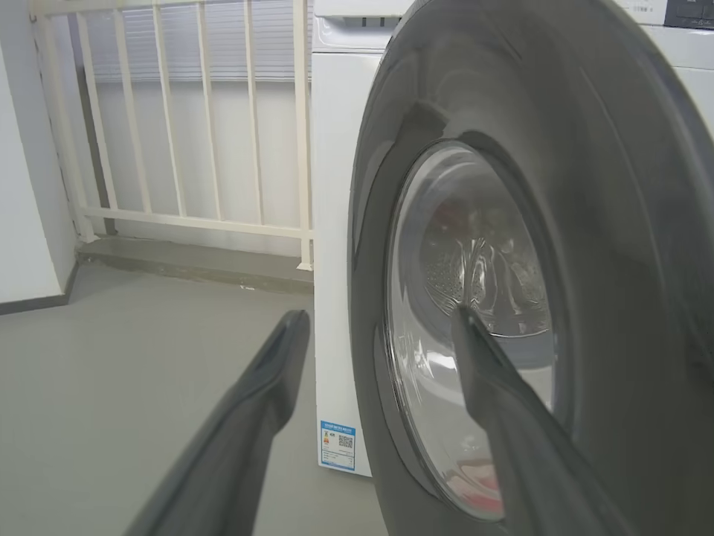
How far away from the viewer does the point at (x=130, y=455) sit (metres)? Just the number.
0.756
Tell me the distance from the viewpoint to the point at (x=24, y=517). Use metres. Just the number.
0.621
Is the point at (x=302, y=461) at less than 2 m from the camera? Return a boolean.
true
